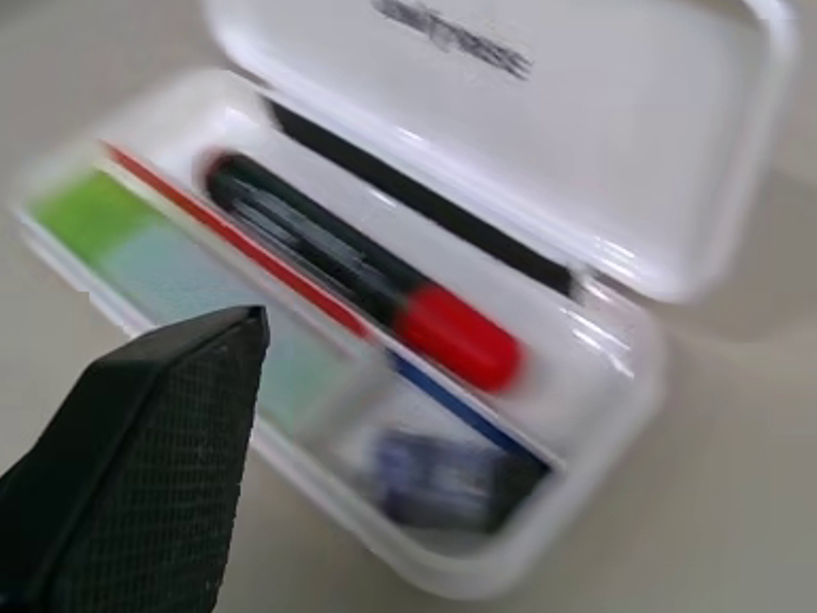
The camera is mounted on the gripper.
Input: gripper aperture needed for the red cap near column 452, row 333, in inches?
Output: 0.7 in
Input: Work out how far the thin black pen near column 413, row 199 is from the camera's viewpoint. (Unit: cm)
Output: 26.5 cm
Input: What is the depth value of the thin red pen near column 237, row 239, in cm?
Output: 25.0 cm
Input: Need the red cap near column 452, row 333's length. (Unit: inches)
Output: 1.4 in
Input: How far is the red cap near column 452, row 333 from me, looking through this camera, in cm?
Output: 22.4 cm
